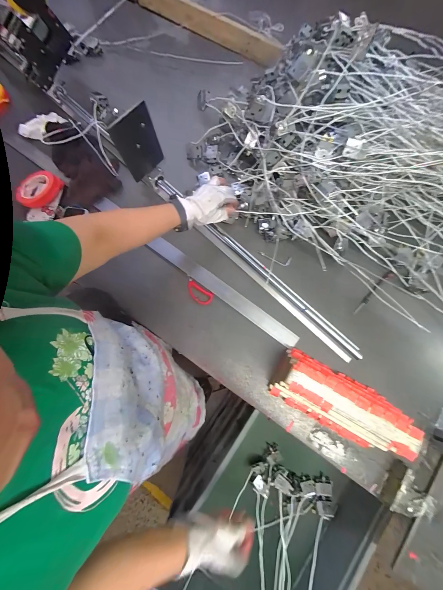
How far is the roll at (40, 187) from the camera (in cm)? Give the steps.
Opposite edges: (51, 172), (24, 206)
Actual size ≈ 12.0 cm
Apparent size = √((51 − 24)² + (206 − 172)²) = 43 px
Focal length ≈ 230 px
Depth = focal length × actual size ÷ apparent size = 230 × 12.0 ÷ 43 = 64.2 cm
